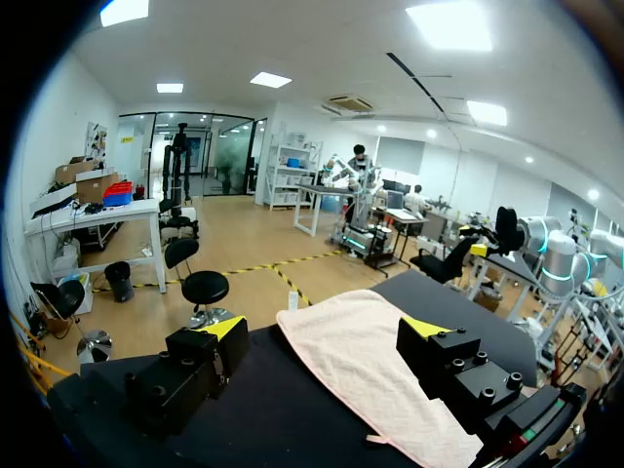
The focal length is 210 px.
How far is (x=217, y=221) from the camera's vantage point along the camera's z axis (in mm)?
2826

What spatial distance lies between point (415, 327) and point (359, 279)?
81.28 inches

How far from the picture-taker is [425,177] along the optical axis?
3.78 metres

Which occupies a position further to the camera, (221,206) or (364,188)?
(221,206)

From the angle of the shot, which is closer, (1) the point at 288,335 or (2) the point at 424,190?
(1) the point at 288,335

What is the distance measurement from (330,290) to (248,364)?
61.48 inches

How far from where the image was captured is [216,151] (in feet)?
11.95

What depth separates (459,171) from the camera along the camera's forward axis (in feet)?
10.59

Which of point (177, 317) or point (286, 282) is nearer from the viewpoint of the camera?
point (177, 317)

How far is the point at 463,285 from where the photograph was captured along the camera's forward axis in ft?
6.66

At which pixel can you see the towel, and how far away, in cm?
[361,362], 35.4 cm

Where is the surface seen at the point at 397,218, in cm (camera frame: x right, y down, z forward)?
(81.2, -23.4, 205.8)

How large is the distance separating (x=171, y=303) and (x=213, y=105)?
3718mm

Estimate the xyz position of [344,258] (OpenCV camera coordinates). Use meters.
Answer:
(0.297, 0.212, 2.464)

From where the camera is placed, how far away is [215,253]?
79.50 inches

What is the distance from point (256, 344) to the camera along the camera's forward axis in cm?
35.5

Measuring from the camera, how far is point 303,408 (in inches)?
9.79

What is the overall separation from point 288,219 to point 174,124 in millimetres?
3078
